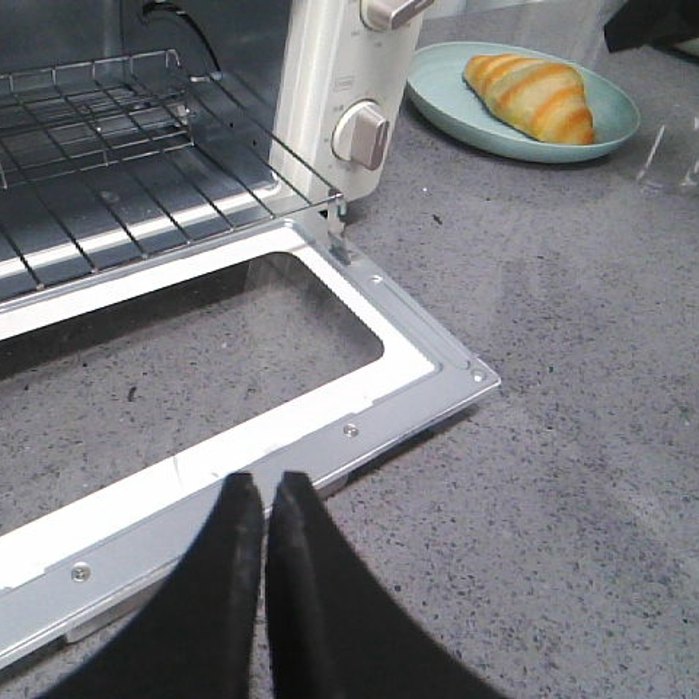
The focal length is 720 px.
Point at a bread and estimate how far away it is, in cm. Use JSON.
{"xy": [536, 95], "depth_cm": 59.0}
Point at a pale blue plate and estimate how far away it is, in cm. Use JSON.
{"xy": [439, 91], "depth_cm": 63.4}
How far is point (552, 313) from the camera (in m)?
0.430
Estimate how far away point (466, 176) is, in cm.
54.2
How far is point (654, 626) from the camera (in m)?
0.288
